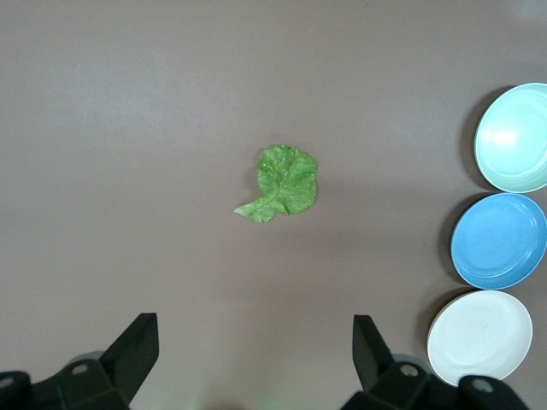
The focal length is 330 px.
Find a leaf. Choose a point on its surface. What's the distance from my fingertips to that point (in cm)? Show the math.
Where the fingertips would meet: pixel (255, 333), depth ≈ 16.4 cm
Leaf: pixel (287, 184), depth ≈ 59.9 cm
Forward = object depth − fingertip depth = 59.9 − 16.4 = 43.5 cm
Right of the fingertips ≈ 3.1 cm
Down from the fingertips ≈ -10.7 cm
Total distance = √(forward² + right² + down²) = √(43.5² + 3.1² + (-10.7)²) = 44.9 cm
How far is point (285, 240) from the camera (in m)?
0.637
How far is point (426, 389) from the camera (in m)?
0.098
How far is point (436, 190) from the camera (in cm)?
63.8
